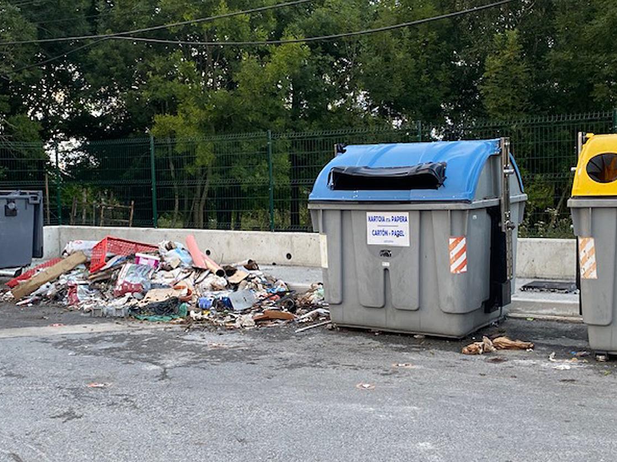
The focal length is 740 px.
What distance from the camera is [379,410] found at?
200 inches

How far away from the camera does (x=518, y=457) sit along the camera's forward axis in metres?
4.16

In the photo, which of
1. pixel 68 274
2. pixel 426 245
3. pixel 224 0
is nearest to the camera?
pixel 426 245

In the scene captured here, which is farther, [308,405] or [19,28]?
[19,28]

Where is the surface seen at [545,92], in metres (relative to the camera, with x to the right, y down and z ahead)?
(6.44, -3.79, 20.20)

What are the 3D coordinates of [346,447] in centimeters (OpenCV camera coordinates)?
(22, 128, 435)

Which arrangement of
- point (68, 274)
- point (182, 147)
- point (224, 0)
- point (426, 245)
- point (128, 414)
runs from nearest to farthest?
point (128, 414) < point (426, 245) < point (68, 274) < point (182, 147) < point (224, 0)

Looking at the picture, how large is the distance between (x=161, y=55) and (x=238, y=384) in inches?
700

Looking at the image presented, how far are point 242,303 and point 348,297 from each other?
1.93 metres

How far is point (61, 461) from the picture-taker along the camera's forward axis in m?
4.24

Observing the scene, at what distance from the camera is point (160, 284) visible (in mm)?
10033

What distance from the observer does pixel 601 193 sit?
6.26m

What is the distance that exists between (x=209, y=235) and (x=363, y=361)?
293 inches

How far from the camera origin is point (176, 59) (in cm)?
1990

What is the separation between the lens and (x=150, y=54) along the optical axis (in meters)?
22.2

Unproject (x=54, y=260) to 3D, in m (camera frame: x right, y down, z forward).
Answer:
(-4.21, 0.49, 12.21)

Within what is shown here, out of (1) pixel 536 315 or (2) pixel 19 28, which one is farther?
(2) pixel 19 28

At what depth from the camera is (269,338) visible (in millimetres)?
7812

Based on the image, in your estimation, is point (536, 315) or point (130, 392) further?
point (536, 315)

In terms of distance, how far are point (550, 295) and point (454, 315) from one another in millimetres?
2375

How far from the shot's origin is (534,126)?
34.5 feet

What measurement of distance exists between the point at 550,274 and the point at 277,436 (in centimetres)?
682

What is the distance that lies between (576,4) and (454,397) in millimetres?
16901
